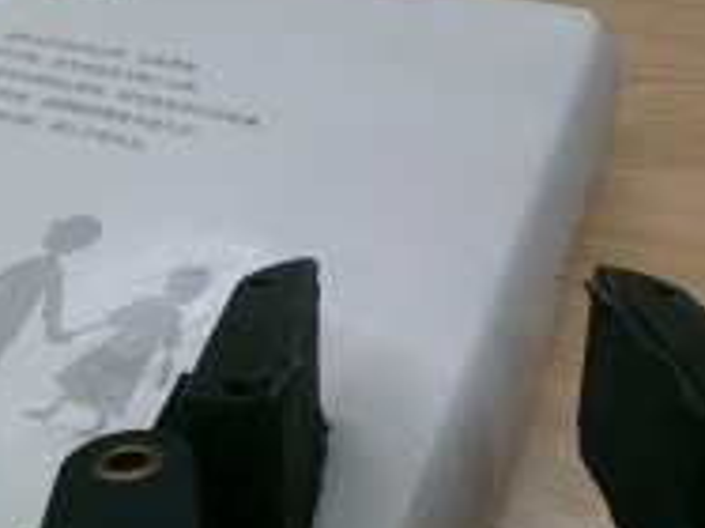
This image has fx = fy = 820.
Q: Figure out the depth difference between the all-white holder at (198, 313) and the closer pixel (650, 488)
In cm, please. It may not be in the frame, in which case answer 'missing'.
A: missing
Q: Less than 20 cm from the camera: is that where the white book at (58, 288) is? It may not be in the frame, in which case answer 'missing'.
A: yes
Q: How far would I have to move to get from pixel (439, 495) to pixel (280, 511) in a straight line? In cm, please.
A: 3.8 cm
